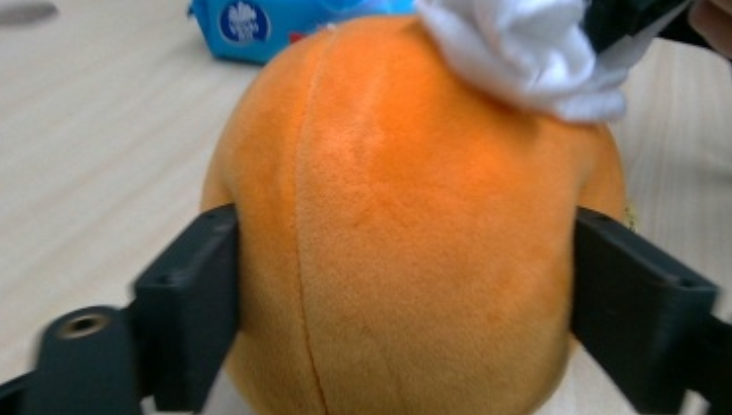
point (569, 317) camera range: 8.2 cm
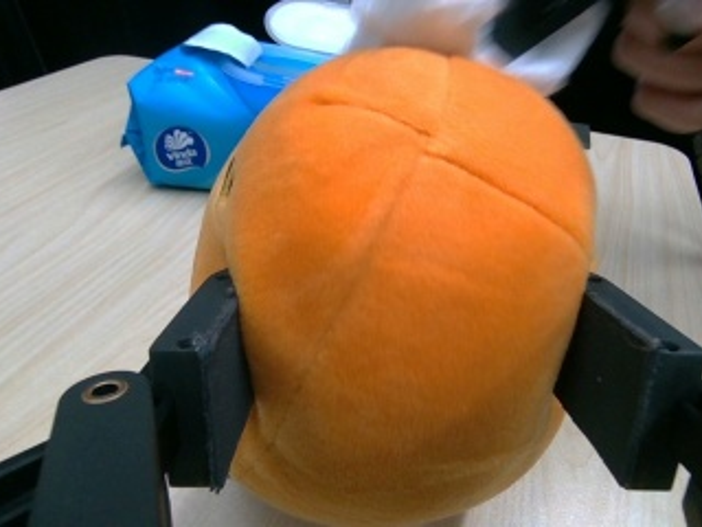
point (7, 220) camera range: 28.7 cm
